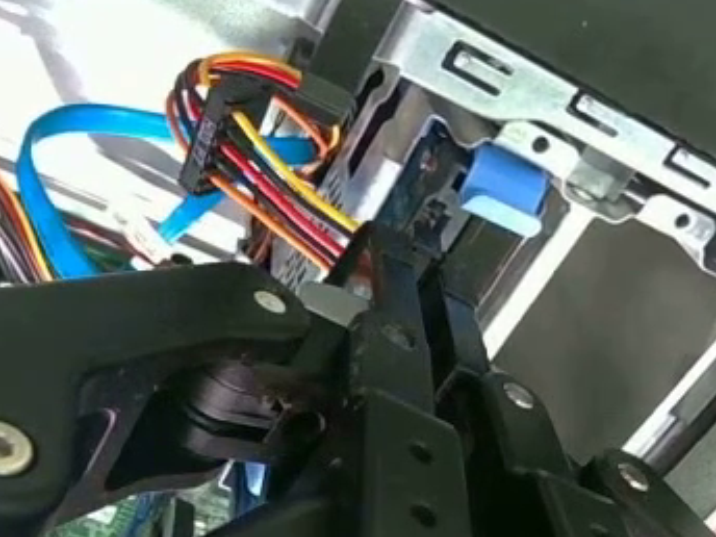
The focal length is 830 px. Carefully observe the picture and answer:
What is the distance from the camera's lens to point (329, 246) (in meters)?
0.171

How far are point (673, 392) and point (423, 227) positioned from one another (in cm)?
6.7

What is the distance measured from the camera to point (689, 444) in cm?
18.1

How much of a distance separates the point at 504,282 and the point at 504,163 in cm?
2.9

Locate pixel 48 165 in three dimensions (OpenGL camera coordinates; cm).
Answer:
(-11.9, 4.0, -32.1)

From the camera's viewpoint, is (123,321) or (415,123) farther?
(415,123)

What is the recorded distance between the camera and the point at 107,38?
0.987ft

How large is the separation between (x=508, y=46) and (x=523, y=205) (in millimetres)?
36

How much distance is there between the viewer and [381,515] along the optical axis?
0.254 ft

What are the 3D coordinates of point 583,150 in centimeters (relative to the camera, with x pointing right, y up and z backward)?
(4.4, 2.3, -16.5)

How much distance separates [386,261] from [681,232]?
0.070 metres

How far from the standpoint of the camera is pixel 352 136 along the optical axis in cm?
21.8

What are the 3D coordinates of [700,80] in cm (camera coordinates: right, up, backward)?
(5.8, 3.2, -14.3)

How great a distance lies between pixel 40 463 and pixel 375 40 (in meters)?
0.094

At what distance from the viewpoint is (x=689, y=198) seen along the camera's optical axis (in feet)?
0.554

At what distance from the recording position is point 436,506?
83mm

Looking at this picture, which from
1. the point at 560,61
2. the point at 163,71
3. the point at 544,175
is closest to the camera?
the point at 560,61

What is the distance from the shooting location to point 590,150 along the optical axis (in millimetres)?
165

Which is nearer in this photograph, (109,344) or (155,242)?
(109,344)

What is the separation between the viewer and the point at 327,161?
23.1 centimetres

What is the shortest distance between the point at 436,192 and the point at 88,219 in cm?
19.8

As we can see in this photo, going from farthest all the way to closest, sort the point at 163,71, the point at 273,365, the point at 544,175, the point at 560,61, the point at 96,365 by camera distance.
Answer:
the point at 163,71
the point at 544,175
the point at 560,61
the point at 273,365
the point at 96,365

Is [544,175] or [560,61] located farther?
[544,175]
